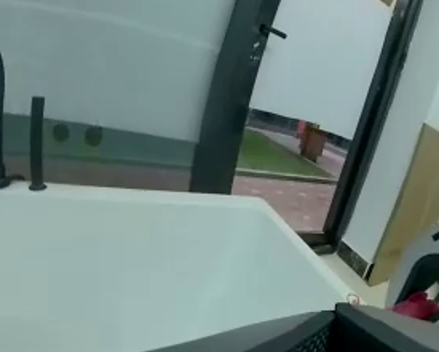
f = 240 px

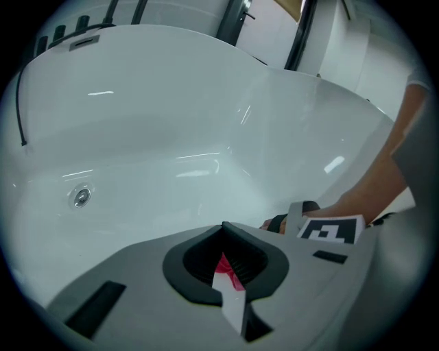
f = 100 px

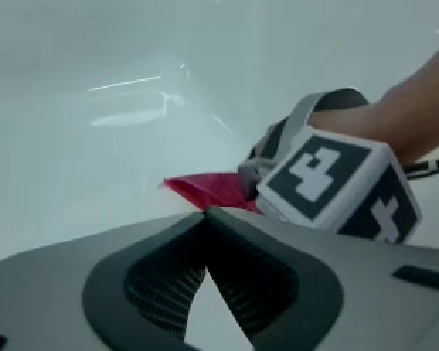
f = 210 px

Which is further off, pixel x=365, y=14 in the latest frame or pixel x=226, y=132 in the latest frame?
The farther one is pixel x=226, y=132 in the latest frame.
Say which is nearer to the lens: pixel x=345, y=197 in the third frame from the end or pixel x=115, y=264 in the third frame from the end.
Pixel x=115, y=264 in the third frame from the end, it seems.
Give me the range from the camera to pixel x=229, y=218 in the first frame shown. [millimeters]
Maybe 618 millimeters.
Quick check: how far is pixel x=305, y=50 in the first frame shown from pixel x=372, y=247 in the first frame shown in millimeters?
Around 1107 millimeters, point to point.
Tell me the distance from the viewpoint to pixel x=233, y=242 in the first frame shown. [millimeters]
Somewhere near 620 millimeters.
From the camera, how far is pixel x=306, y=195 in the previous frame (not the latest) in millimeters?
The depth is 258 millimeters.
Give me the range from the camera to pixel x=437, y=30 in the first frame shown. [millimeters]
I'd say 796 millimeters.
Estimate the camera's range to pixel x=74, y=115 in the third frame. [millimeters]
288 millimeters or so.
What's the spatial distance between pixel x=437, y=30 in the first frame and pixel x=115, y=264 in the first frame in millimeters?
roughly 1644 millimeters
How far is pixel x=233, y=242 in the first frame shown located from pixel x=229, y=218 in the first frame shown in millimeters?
About 64 millimeters apart.
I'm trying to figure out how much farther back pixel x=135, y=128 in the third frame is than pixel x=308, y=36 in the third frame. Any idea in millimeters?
The gap is 63 millimeters.
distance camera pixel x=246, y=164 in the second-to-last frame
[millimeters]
I'd say 380 millimeters.
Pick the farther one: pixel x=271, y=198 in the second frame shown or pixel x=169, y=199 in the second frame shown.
The more distant is pixel x=271, y=198 in the second frame shown.
